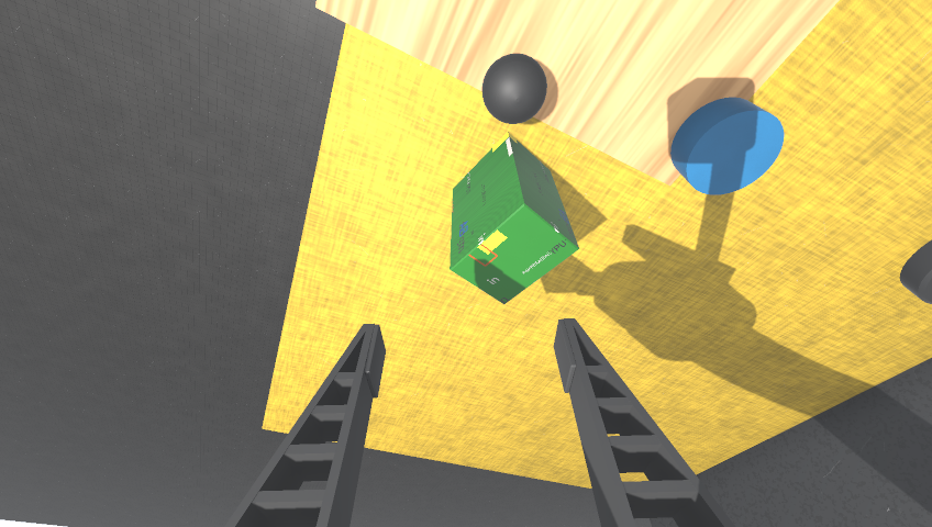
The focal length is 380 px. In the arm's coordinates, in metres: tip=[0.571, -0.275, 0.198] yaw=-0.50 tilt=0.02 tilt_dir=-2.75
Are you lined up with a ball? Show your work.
Ball: at (514, 88)
Going straight down, the gripper lands at: (466, 138)
Gap right in the image ≈ 0.029 m
Gap up in the image ≈ 0.045 m
Image right, in the arm's axes = (cos(yaw), sin(yaw)) = (cos(-0.50), sin(-0.50)) = (0.878, -0.479)
Image up, in the arm's axes = (-sin(yaw), cos(yaw)) = (0.479, 0.878)
Move = gap right * image right + gap up * image up = 0.029 * (0.878, -0.479) + 0.045 * (0.479, 0.878) = (0.047, 0.026) m
Target = tip + move = (0.571, -0.275) + (0.047, 0.026) = (0.618, -0.249) m
Distance to move = sqrt(0.047^2 + 0.026^2) = 0.054 m
Lined up (within 0.02 m)? 0.054 >= 0.02, so no
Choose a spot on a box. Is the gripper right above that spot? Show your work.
Box: at (508, 222)
Going straight down, the gripper lands at: (466, 138)
Gap right in the image ≈ 0.022 m
Gap up in the image ≈ -0.006 m
Image right, in the arm's axes = (cos(yaw), sin(yaw)) = (cos(-0.50), sin(-0.50)) = (0.878, -0.479)
Image up, in the arm's axes = (-sin(yaw), cos(yaw)) = (0.479, 0.878)
Move = gap right * image right + gap up * image up = 0.022 * (0.878, -0.479) + (-0.006) * (0.479, 0.878) = (0.016, -0.016) m
Target = tip + move = (0.571, -0.275) + (0.016, -0.016) = (0.587, -0.291) m
Distance to move = sqrt(0.016^2 + (-0.016)^2) = 0.023 m
Lined up (within 0.02 m)? 0.023 >= 0.02, so no
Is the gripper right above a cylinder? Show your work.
Cylinder: at (727, 145)
Going straight down, the gripper lands at: (466, 138)
Gap right in the image ≈ 0.173 m
Gap up in the image ≈ 0.003 m
Image right, in the arm's axes = (cos(yaw), sin(yaw)) = (cos(-0.50), sin(-0.50)) = (0.878, -0.479)
Image up, in the arm's axes = (-sin(yaw), cos(yaw)) = (0.479, 0.878)
Move = gap right * image right + gap up * image up = 0.173 * (0.878, -0.479) + 0.003 * (0.479, 0.878) = (0.153, -0.080) m
Target = tip + move = (0.571, -0.275) + (0.153, -0.080) = (0.724, -0.355) m
Distance to move = sqrt(0.153^2 + (-0.080)^2) = 0.173 m
Lined up (within 0.02 m)? 0.173 >= 0.02, so no
